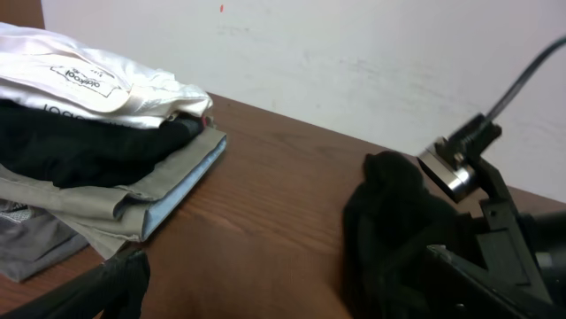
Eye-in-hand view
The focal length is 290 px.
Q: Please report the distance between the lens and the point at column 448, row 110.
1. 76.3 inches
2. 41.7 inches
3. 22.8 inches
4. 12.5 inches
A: 3.
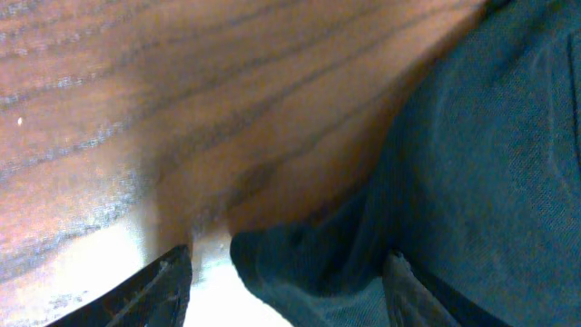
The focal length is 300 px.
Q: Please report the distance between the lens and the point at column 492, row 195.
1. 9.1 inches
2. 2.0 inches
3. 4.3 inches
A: 3.
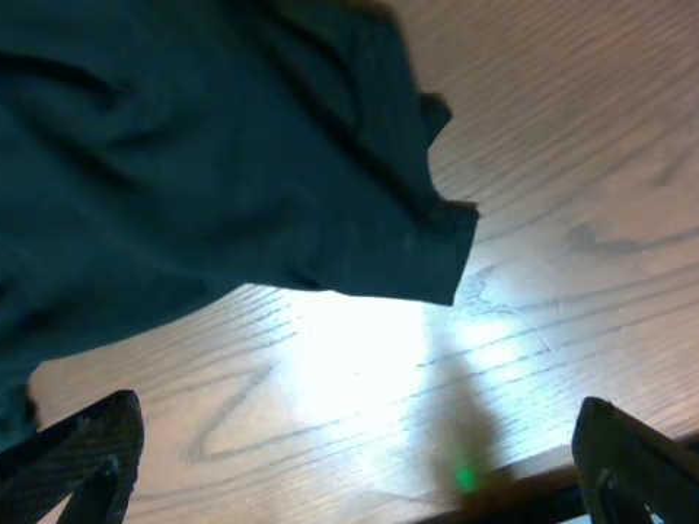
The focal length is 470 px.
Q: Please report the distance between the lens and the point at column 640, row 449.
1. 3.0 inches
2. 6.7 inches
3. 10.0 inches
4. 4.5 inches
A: 1.
